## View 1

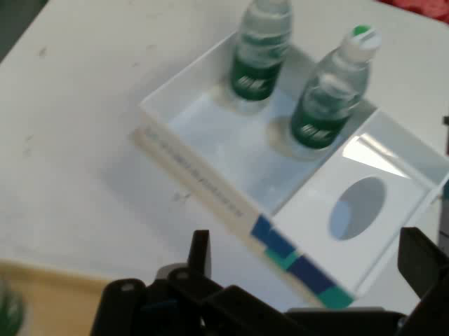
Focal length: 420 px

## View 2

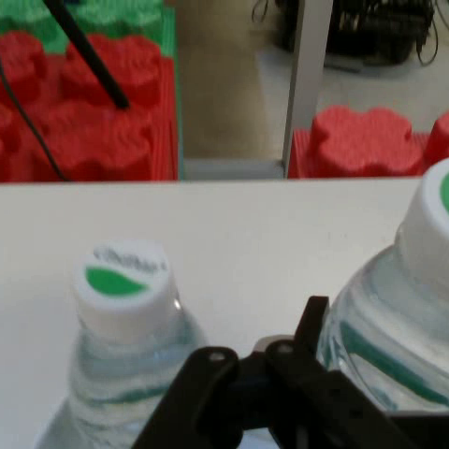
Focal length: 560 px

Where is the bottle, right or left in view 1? right
